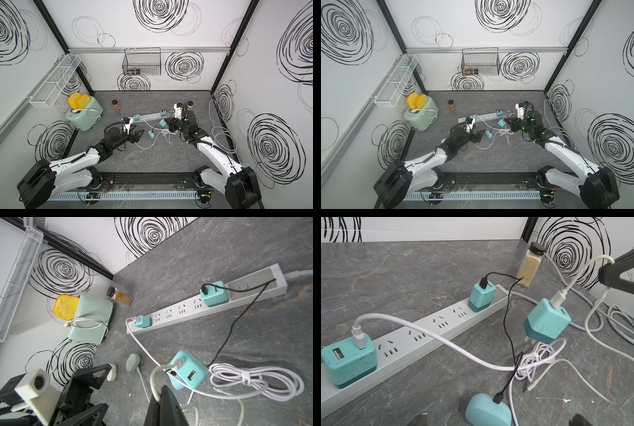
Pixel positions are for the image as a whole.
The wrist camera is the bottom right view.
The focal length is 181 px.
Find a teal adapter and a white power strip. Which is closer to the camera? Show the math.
Teal adapter: pixel (482, 294), depth ≈ 31.2 cm
White power strip: pixel (407, 354), depth ≈ 24.6 cm
Compare the depths: 24.6 < 31.2
Closer to the camera: white power strip
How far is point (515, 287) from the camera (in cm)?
50.2
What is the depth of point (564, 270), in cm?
73.2
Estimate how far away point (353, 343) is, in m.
0.183
